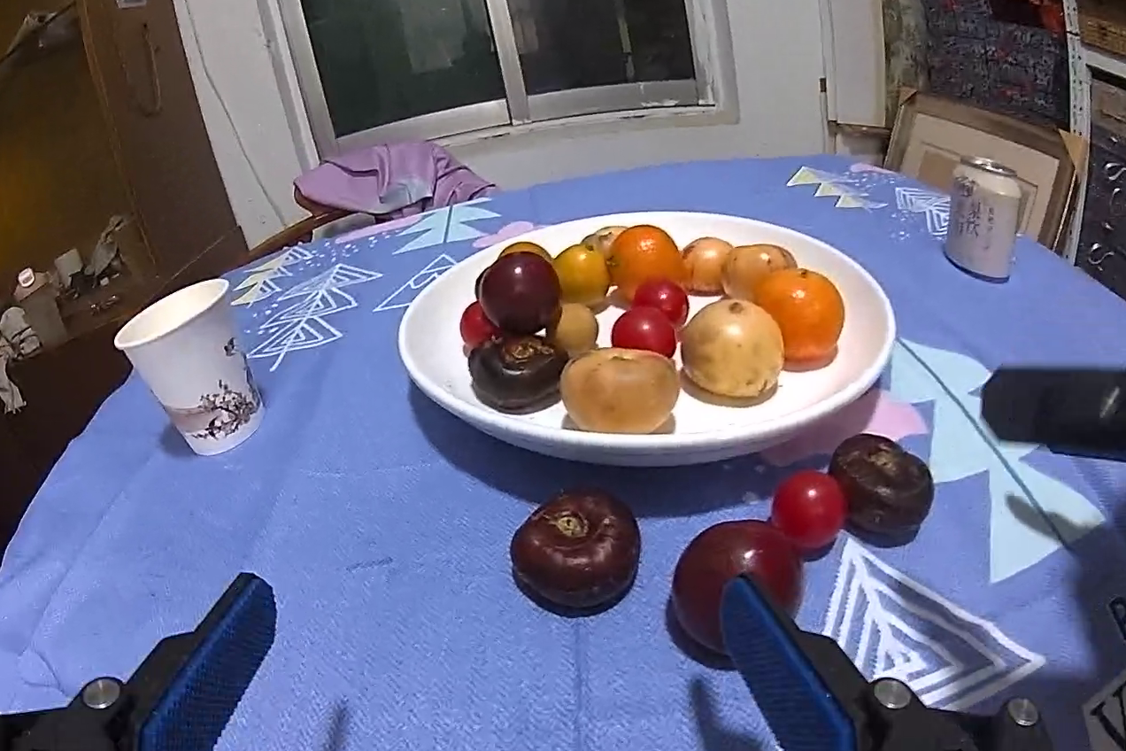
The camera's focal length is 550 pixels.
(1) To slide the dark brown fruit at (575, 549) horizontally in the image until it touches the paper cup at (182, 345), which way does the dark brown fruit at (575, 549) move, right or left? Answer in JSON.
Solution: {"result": "left"}
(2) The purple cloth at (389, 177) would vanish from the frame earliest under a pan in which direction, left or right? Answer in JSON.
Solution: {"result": "right"}
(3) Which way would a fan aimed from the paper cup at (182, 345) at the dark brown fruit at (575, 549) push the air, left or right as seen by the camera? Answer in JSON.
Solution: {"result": "right"}
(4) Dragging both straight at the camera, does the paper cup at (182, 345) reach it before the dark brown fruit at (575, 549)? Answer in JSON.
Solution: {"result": "no"}
